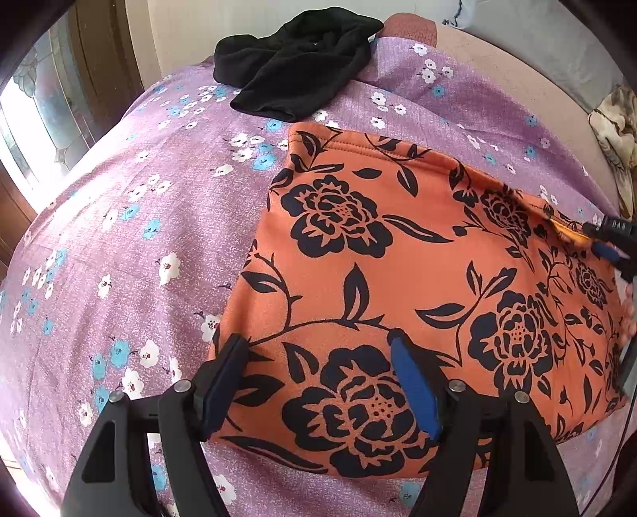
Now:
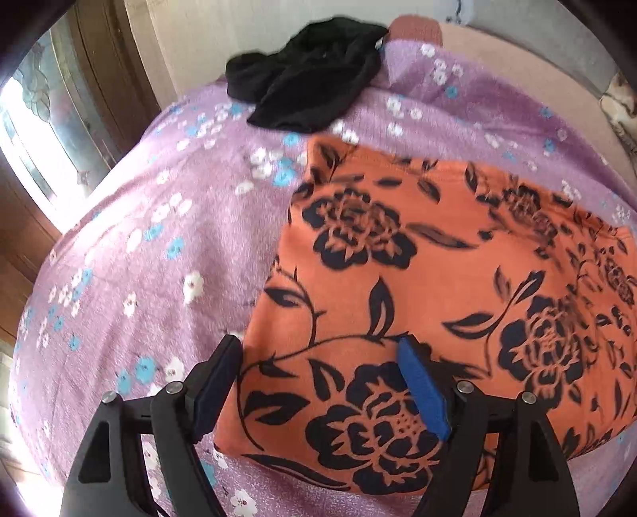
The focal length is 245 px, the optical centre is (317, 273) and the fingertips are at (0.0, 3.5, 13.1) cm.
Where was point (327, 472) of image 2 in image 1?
[304, 453]
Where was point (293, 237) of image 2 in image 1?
[271, 223]
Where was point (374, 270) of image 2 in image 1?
[350, 258]
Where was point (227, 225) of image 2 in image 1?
[204, 207]
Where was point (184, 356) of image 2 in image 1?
[159, 338]
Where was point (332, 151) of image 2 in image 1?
[314, 138]
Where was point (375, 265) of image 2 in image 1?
[351, 253]
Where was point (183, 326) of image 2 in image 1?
[159, 309]
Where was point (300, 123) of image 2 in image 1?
[284, 110]
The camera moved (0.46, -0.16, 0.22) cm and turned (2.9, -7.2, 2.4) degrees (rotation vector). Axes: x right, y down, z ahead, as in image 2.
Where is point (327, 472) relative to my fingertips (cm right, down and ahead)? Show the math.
Same point in image 1: (304, 453)
Lens distortion: too large to triangulate
Estimated depth ≈ 8.2 cm
Right of the camera ≈ 0.5 cm
Down from the camera ≈ 8.8 cm
Offset = (right, down, depth) − fingertips = (0.5, 8.8, 8.2) − (0.0, 3.5, 13.1) = (0.5, 5.3, -4.9) cm
Would closing now pinch that exact spot? no
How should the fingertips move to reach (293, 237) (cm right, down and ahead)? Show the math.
Same point in image 1: (271, 223)
Lens distortion: small
Without the rotation = (271, 223) rotated by (-2.9, 7.2, -2.4) degrees = (301, 238)
Shift in x = 301 − 293 = 8 px, too small to triangulate
Estimated depth ≈ 15.8 cm
Right of the camera = (x − centre x) × depth / focal length = (293 − 317) × 15.8 / 245 = -1.5 cm
Down from the camera = (y − centre y) × depth / focal length = (237 − 273) × 15.8 / 245 = -2.3 cm
Offset = (right, down, depth) − fingertips = (-1.5, -2.3, 15.8) − (0.0, 3.5, 13.1) = (-1.5, -5.8, 2.7) cm
Would closing now pinch that exact spot? no
